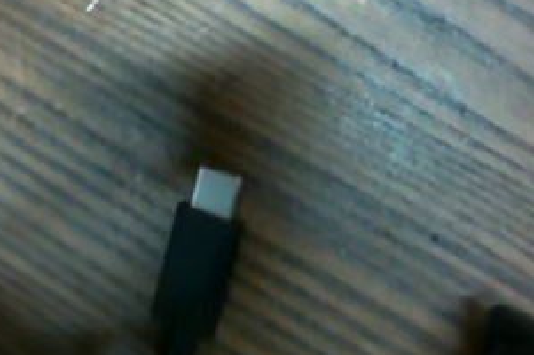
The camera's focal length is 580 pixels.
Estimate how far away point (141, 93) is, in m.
0.105
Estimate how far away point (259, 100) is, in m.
0.104
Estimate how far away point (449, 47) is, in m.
0.102
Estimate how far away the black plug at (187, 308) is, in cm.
9.7
